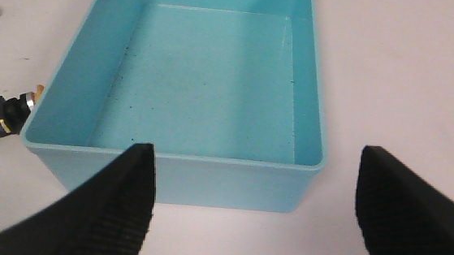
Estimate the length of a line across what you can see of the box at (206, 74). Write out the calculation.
True size ≈ 23.6 cm
Opposite edges: (63, 60), (317, 86)
Size in the image = √((317 − 63)² + (86 − 60)²) = 255 px
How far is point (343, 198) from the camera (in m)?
0.411
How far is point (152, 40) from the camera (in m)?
0.526
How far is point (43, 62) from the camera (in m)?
0.493
